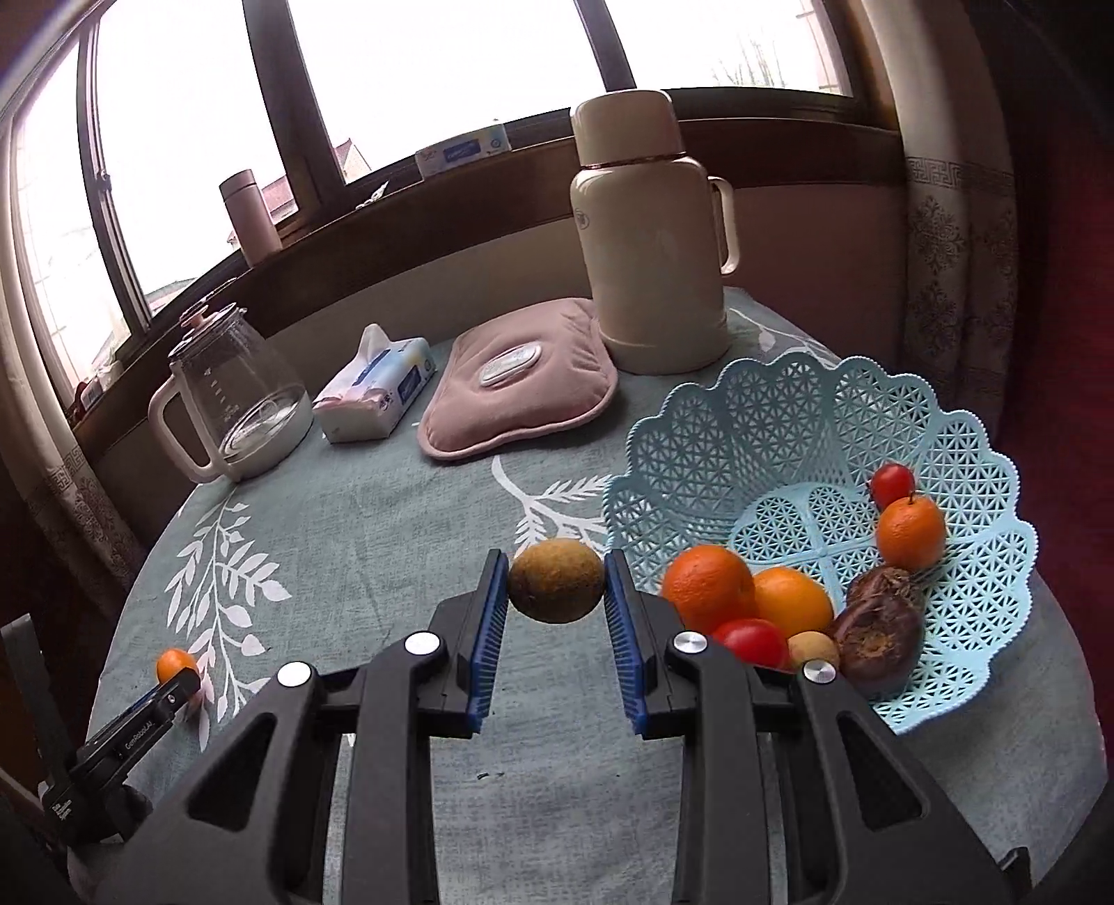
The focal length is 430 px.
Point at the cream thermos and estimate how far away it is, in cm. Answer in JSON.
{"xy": [652, 237], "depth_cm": 29.2}
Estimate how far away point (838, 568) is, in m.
0.174
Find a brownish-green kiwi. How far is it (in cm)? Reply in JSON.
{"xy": [555, 580], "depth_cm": 10.7}
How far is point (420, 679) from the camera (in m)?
0.068
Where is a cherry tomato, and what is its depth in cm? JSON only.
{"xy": [750, 641], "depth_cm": 11.4}
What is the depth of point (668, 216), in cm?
28.0
